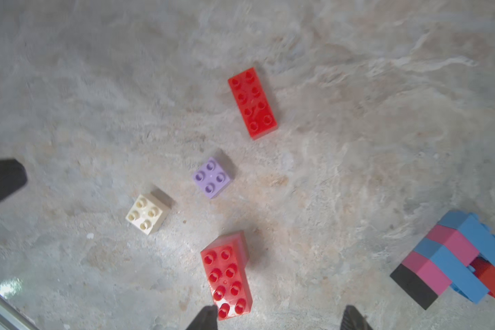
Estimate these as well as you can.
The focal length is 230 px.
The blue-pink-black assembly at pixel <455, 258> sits 226 mm from the gripper's fingertips.
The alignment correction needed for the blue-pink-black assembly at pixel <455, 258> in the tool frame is 178 mm right and 78 mm down.
